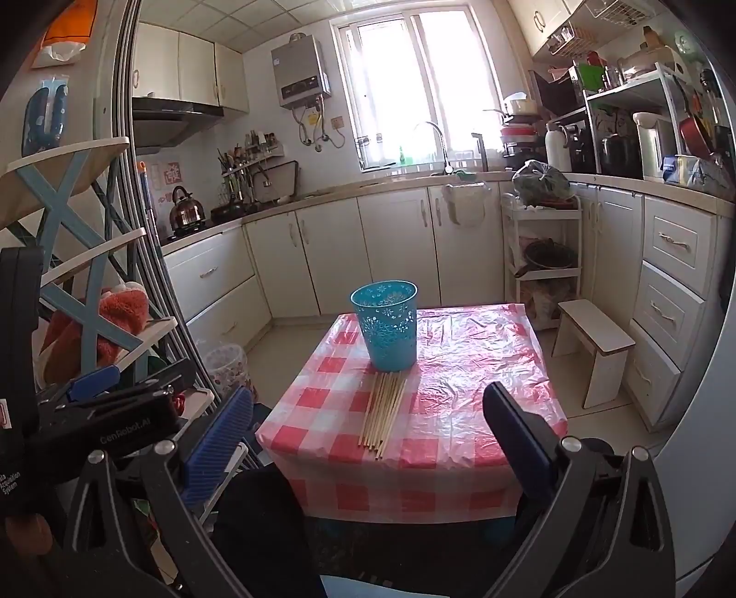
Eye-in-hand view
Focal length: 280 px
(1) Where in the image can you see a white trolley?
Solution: (543,258)
